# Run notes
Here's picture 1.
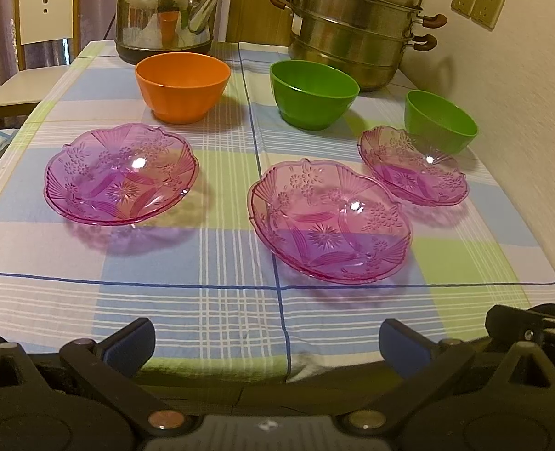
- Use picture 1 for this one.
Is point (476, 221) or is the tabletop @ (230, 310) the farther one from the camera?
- The more distant is point (476, 221).
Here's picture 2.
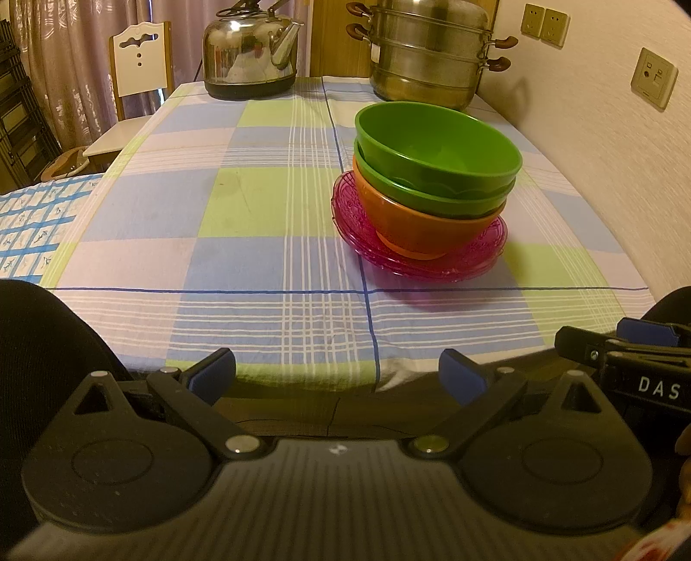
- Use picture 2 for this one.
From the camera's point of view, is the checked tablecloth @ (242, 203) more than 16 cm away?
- Yes
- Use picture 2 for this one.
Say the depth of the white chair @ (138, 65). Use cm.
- The depth is 118.7 cm.
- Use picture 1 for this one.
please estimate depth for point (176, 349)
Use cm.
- It's about 27.3 cm away.
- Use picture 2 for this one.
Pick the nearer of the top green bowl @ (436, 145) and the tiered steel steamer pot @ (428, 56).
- The top green bowl.
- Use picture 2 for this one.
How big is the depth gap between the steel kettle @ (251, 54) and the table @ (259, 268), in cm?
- By about 23.5 cm.
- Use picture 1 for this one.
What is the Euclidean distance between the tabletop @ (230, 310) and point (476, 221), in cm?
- The distance is about 40.4 cm.
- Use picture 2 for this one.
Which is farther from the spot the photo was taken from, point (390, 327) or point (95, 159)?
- Point (95, 159) is farther.
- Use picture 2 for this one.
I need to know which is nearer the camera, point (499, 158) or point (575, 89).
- Point (499, 158) is closest.
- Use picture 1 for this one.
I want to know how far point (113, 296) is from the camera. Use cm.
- Somewhere near 29.3 cm.
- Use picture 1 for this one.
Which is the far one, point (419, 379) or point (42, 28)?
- point (42, 28)
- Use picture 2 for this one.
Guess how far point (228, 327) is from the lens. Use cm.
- Around 26.8 cm.
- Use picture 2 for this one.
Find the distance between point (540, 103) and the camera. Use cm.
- Looks like 56.5 cm.
